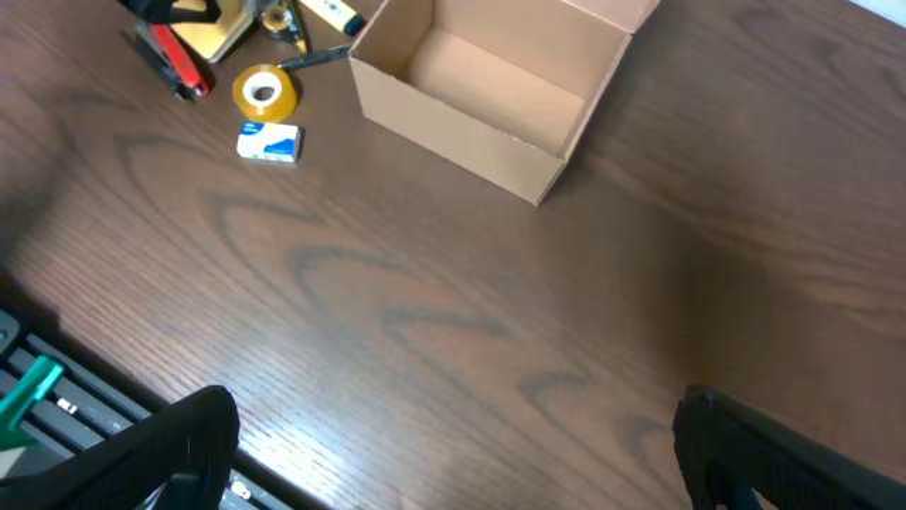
A hand reaching in from which edge of the photo is more likely to knock the tape roll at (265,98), left or right? Answer in JSON.

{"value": "left"}

When the tape roll is dragged toward the photo's centre, which side of it leads, left or right? Answer in JSON.

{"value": "right"}

From which side should air be blown at the small blue-and-white box at (269,142) to move it away from the photo's middle, right or left? Answer in JSON.

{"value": "right"}

